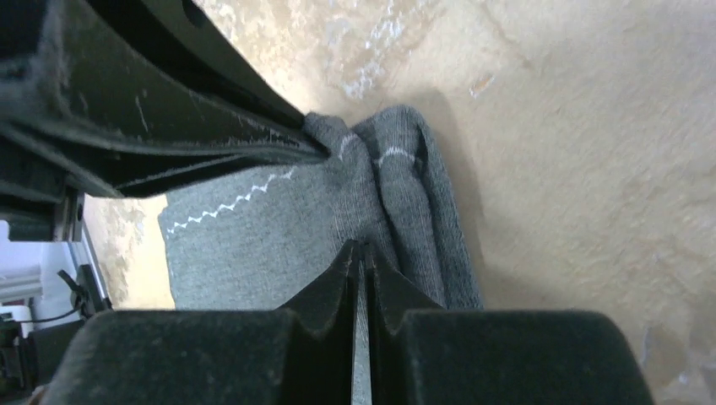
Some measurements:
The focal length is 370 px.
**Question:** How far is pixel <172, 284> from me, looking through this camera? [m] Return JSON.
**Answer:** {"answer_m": 0.315}

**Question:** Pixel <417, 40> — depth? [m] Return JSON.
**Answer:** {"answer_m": 0.150}

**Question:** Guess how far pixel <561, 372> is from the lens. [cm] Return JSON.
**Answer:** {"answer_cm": 3.1}

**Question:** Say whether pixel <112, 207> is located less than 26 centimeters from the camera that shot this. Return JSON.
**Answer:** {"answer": false}

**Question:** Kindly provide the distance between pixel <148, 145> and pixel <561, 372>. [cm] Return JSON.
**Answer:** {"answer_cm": 8.2}

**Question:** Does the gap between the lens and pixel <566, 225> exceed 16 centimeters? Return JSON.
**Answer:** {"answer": false}

